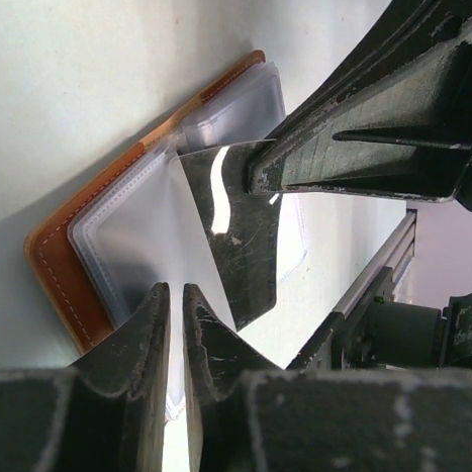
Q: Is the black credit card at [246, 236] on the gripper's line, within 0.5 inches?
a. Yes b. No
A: b
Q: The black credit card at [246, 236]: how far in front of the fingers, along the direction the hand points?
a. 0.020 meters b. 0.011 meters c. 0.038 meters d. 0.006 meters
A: c
